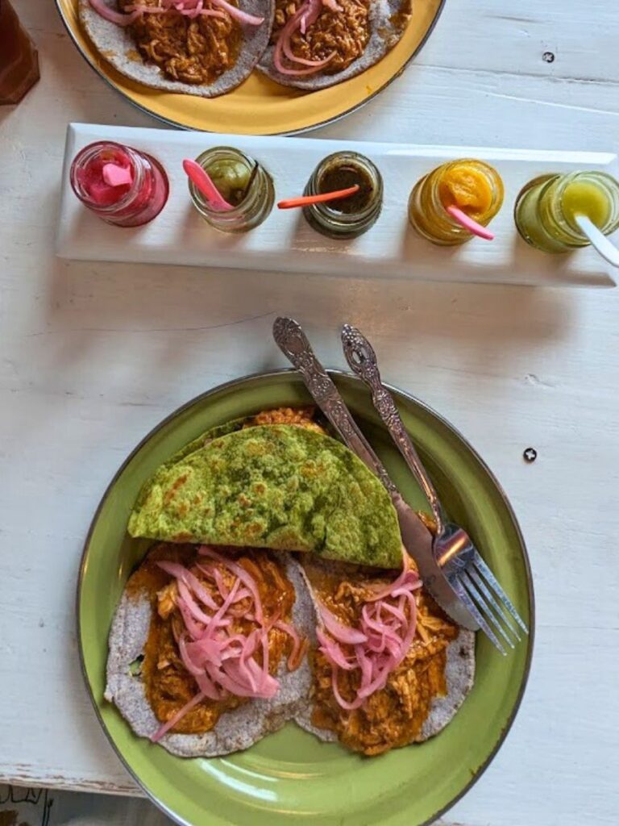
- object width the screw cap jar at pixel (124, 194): 5.3 cm
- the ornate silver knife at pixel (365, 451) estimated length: 19.9 cm
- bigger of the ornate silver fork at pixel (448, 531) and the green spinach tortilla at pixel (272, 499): the ornate silver fork
